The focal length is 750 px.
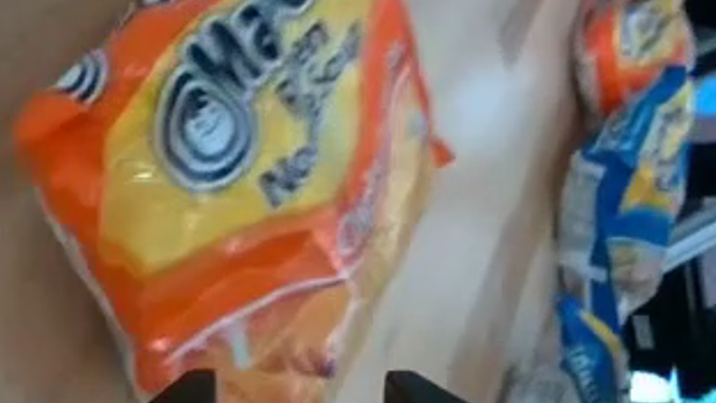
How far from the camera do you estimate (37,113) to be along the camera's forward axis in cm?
11.1

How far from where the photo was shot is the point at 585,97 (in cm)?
50.0

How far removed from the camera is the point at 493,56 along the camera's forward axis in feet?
1.211

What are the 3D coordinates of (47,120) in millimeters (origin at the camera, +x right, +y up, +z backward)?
(-48, 13, -111)

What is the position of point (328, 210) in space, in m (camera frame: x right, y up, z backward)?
(-0.007, -0.002, -0.161)

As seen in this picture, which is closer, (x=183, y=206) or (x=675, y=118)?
(x=183, y=206)

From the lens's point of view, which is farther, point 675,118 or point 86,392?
point 675,118

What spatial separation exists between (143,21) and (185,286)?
0.152ft

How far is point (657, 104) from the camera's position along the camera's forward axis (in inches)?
17.88

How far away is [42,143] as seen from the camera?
4.36 inches

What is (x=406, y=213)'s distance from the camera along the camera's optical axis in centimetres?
20.5

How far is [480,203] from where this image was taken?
1.134ft

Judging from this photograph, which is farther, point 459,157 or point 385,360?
point 459,157

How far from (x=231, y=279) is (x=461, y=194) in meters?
0.200

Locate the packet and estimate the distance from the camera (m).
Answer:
[238, 155], 0.137 m

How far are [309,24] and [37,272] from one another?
0.075m

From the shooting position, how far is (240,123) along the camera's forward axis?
0.138 meters

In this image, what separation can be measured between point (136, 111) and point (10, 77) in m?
0.030
